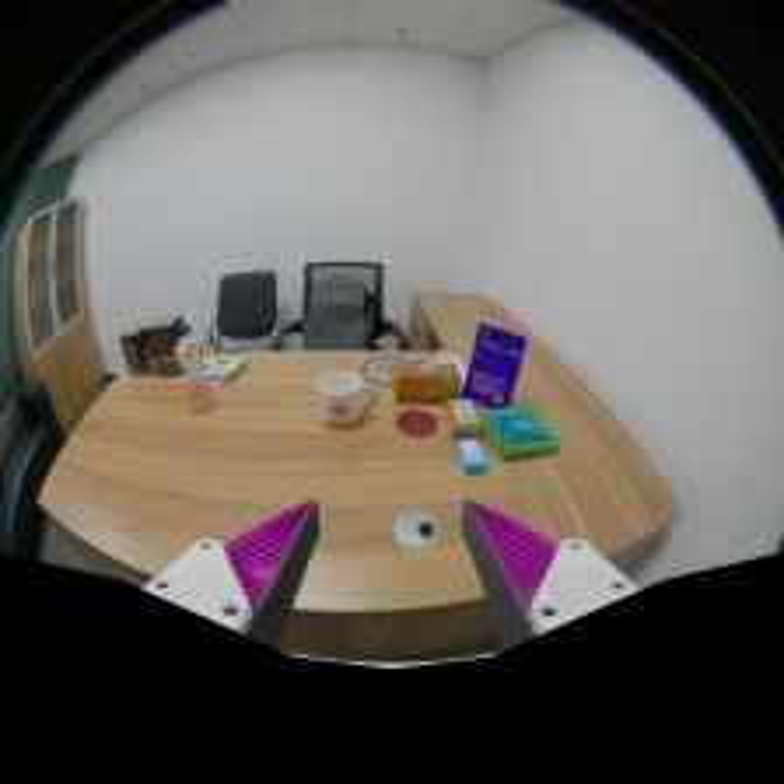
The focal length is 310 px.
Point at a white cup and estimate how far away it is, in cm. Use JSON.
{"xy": [341, 404], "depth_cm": 59.2}
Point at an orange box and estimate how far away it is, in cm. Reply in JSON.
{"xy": [414, 383], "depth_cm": 69.2}
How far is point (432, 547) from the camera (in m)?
0.410
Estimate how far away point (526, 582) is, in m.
0.080
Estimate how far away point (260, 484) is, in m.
0.482
